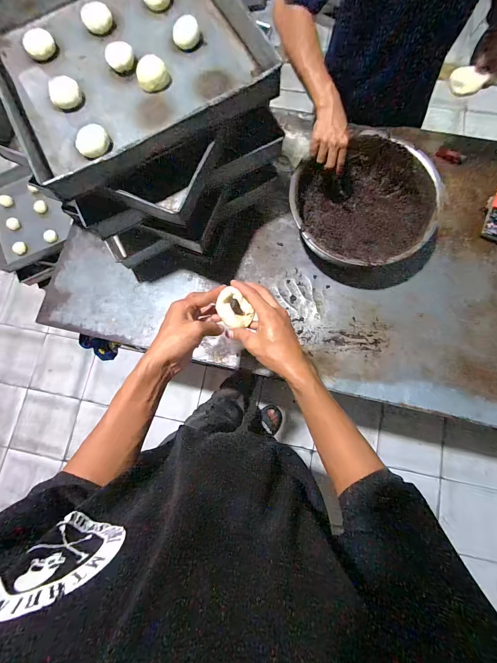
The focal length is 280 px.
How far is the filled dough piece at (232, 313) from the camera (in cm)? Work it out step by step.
Edge pixels: (232, 286), (232, 329)
Real size ≈ 7.2 cm
Size in the image = 329 − 286 = 43 px
Distance = focal length × real size / size in the image = 280 × 7.2 / 43 = 46.9 cm
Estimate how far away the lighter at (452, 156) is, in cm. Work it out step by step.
Edge pixels: (438, 150), (463, 162)
Real size ≈ 7.9 cm
Size in the image = √((463 − 438)² + (162 − 150)²) = 28 px
Distance = focal length × real size / size in the image = 280 × 7.9 / 28 = 79.0 cm
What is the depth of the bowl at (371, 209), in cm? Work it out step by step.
Edge pixels: (288, 198), (444, 198)
Real size ≈ 40.4 cm
Size in the image = 444 − 288 = 156 px
Distance = focal length × real size / size in the image = 280 × 40.4 / 156 = 72.5 cm
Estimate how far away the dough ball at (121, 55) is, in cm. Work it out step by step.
Edge pixels: (120, 40), (120, 74)
Real size ≈ 6.5 cm
Size in the image = 74 − 40 = 34 px
Distance = focal length × real size / size in the image = 280 × 6.5 / 34 = 53.5 cm
